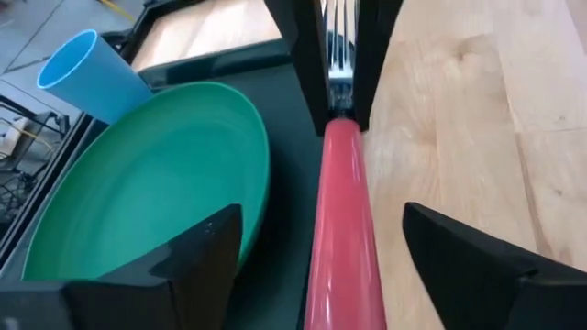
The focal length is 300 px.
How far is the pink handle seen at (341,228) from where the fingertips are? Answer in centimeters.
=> around 3.4 cm
